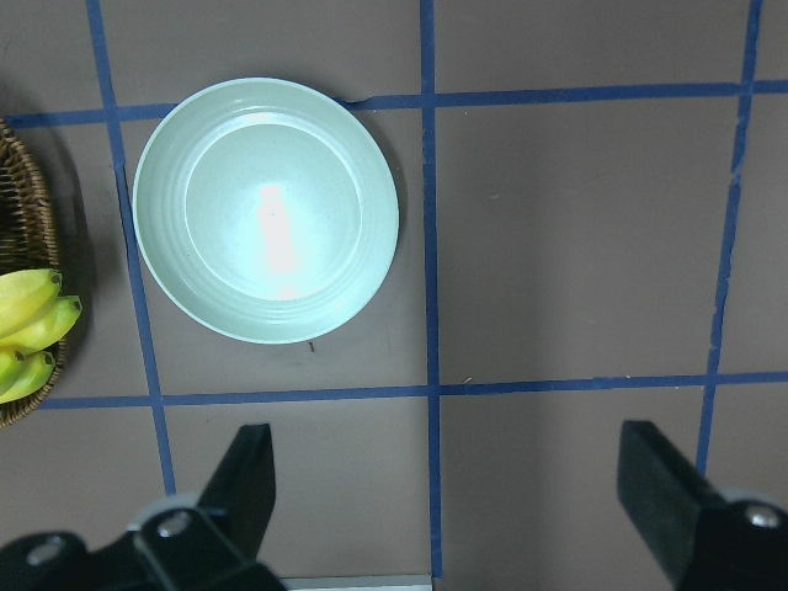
Query: What's the plate at (x=266, y=216)'s width? (Unit: centimeters) Leave out the unit.
Result: 19.5
Query: What's the distance to the plate at (x=266, y=216) from the camera position? (Unit: centimeters) Leave out the unit.
Result: 44.5
